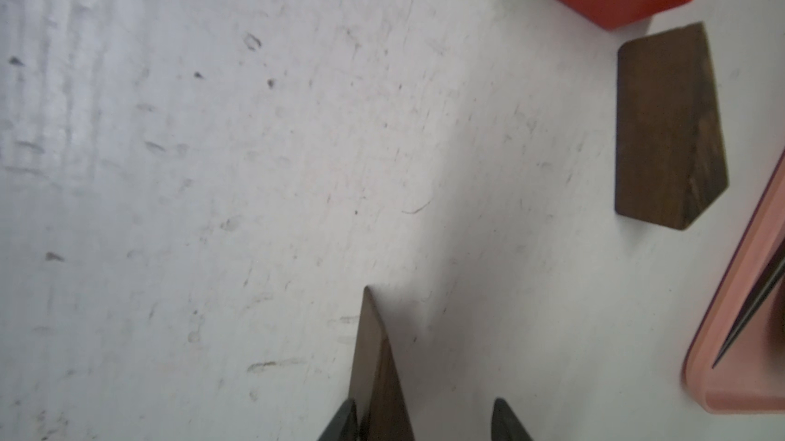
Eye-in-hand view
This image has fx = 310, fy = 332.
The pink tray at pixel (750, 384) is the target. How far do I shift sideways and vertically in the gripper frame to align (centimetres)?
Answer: It's 23.8 centimetres to the right and 10.5 centimetres down.
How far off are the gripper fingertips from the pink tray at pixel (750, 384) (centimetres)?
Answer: Something like 27.9 centimetres.
